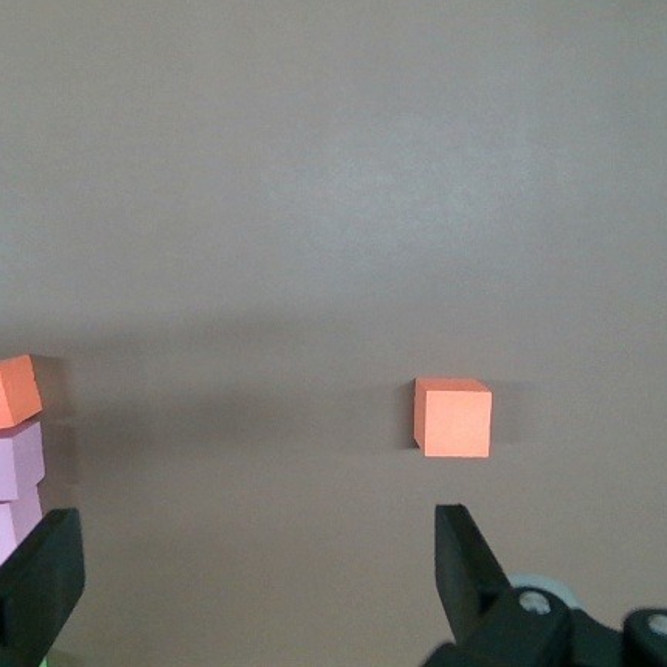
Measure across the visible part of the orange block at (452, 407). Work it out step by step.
Physical span ≈ 7.1 cm
Endpoints: (452, 379), (452, 456)
Span in pixels = 456 - 379 = 77 px
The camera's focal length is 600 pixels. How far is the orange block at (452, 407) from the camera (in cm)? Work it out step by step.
Distance from the camera = focal length · physical span / span in pixels = 600 · 7.1 / 77 = 55.3 cm
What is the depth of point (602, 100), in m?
0.58
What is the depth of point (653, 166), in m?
0.58
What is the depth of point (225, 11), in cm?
58.0
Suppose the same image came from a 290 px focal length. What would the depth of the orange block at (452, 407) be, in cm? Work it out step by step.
Distance from the camera = focal length · physical span / span in pixels = 290 · 7.1 / 77 = 26.7 cm
